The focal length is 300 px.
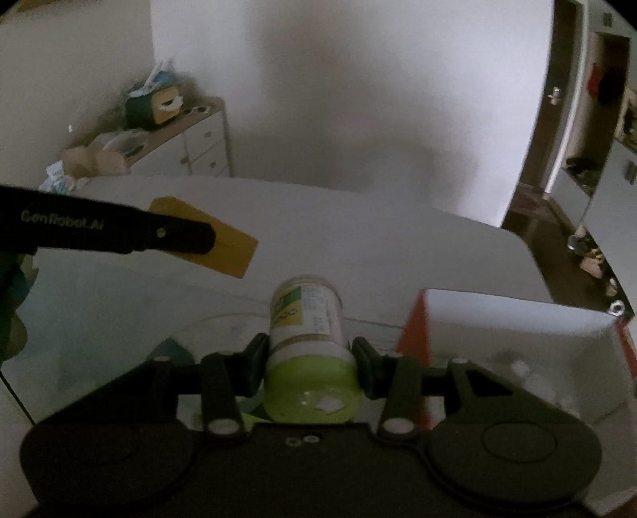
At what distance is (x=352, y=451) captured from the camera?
5.0cm

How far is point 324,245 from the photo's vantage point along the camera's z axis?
44.9 centimetres

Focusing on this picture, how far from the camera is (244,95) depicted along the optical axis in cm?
103.8

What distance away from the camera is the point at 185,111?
0.986 metres

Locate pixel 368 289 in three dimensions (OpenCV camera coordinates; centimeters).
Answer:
(7.5, 2.2, 38.7)

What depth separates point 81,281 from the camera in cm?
38.8

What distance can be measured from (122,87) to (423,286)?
1.216 m

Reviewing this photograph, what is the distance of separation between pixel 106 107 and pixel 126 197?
535 mm

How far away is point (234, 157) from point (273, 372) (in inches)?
52.12

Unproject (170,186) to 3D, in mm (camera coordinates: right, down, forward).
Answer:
(-316, -194, 593)

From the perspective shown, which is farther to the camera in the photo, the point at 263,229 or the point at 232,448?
the point at 263,229

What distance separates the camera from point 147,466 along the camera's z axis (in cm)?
3.9

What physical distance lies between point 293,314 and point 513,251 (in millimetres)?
495

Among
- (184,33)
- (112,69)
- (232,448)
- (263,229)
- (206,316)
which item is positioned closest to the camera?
(232,448)

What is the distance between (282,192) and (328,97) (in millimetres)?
678

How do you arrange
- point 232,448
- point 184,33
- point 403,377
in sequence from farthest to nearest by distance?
point 184,33, point 403,377, point 232,448

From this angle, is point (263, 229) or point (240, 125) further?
point (240, 125)

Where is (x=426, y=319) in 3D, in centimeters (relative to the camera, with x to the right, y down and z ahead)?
(9.1, 3.7, 22.2)

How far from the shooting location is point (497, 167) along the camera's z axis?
3.264 feet

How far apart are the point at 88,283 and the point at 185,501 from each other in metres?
0.493

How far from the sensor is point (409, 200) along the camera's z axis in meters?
1.220

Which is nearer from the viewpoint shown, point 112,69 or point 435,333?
point 435,333

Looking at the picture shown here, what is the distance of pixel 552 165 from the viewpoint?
1.999 m
